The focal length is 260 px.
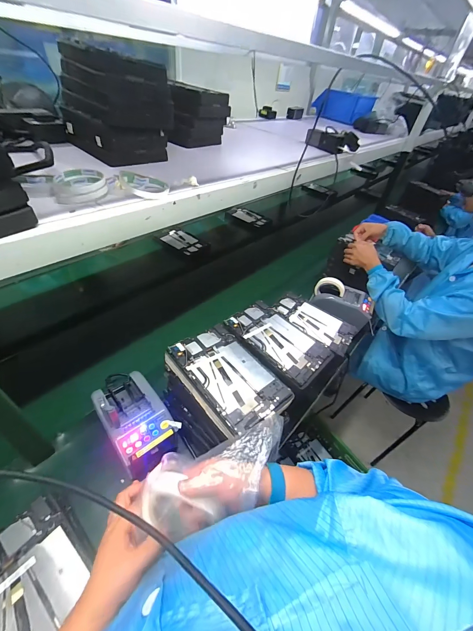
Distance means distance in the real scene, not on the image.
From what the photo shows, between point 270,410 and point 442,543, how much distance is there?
0.318 meters

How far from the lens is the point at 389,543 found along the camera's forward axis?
187 mm

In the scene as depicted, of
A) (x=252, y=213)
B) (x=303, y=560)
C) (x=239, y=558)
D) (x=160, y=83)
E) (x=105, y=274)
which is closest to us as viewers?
(x=303, y=560)

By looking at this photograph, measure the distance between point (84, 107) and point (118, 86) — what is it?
0.125 m

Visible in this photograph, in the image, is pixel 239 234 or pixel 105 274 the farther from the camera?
pixel 239 234

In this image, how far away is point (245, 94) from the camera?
134.5 cm

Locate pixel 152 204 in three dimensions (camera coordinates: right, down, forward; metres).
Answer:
(-0.153, -0.204, 0.481)

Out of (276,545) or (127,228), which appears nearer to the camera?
(276,545)

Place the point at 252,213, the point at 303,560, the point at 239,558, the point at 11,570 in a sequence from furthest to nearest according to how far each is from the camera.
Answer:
the point at 252,213 → the point at 11,570 → the point at 239,558 → the point at 303,560

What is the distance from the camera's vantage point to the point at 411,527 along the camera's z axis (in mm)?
188

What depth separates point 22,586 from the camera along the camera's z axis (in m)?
0.388

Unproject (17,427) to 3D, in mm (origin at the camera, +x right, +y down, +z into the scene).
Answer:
(-371, 189, 445)

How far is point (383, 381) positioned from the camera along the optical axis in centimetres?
110.9

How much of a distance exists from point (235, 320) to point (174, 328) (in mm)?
395

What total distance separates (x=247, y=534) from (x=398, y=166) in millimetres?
1894

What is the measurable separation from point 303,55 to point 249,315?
1852 millimetres

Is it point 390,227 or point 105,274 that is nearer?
point 390,227

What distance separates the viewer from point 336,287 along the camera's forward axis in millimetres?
910

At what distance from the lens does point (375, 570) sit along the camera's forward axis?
174mm

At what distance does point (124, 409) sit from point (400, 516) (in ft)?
1.662

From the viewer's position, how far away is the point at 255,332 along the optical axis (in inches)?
25.26

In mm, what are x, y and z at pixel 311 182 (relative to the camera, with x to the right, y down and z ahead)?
(628, -1104, 2186)

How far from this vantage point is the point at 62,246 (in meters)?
0.397
